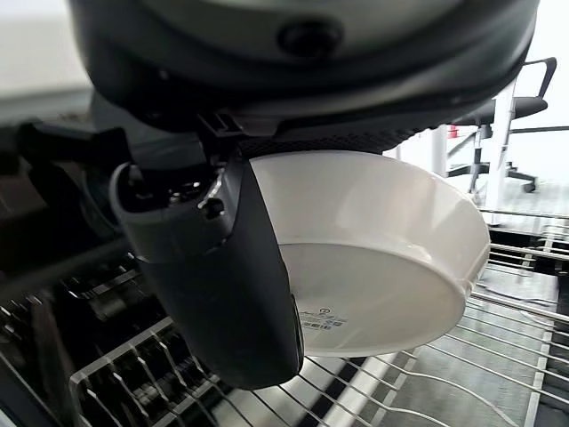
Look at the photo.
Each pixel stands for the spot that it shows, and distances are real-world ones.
- measured distance point x=185, y=55 to point x=472, y=252: 5.1 in
- depth of point x=270, y=300: 2.7 in
- deeper object, point x=108, y=100 vs point x=268, y=366: point x=268, y=366
- point x=243, y=89 camera range: 1.8 in
